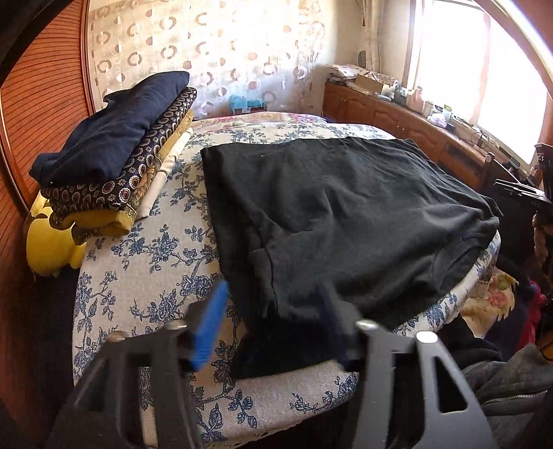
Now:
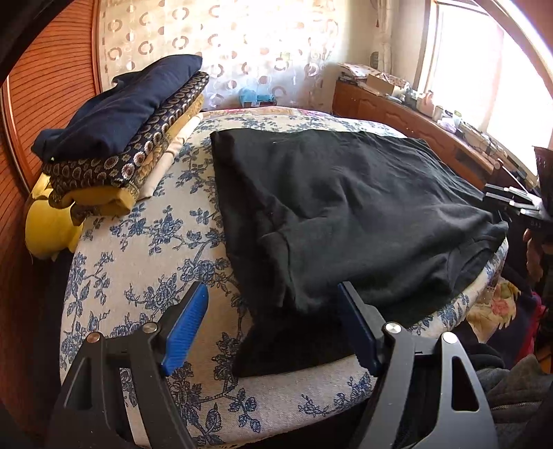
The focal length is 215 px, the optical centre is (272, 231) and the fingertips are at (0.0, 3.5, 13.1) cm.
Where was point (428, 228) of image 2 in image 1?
[413, 231]
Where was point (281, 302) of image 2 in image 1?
[265, 314]
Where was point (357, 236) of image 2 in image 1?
[342, 246]
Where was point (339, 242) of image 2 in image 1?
[324, 253]
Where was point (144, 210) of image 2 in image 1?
[142, 230]
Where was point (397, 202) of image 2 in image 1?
[383, 208]
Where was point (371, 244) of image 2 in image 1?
[355, 253]
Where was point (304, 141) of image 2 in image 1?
[291, 152]
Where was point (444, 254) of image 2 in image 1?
[429, 256]
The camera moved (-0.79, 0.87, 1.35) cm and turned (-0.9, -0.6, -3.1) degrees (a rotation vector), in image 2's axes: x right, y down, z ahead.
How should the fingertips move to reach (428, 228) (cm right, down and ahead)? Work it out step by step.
Match in image 1: (413, 231)
Lens distortion: too large to triangulate
Depth: about 16.2 cm
Right of the camera: about 14.7 cm
Down from the camera: about -0.4 cm
Offset = (right, down, depth) - fingertips = (14.7, -0.4, 16.2) - (0.0, 3.5, 13.1) = (14.7, -3.9, 3.1) cm
Between the fingers? no
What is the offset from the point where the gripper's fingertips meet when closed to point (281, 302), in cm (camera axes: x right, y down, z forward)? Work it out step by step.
Match in image 1: (265, 314)
Lens distortion: too large to triangulate
Depth: about 9.8 cm
Right of the camera = (x - centre x) * depth / focal length = (281 - 272) * 9.8 / 215 = 0.4 cm
Down from the camera = (y - centre y) * depth / focal length = (302 - 231) * 9.8 / 215 = 3.2 cm
Offset = (right, down, depth) - fingertips = (0.4, 3.2, 9.8) - (0.0, 3.5, 13.1) = (0.4, -0.3, -3.3) cm
Between the fingers? maybe
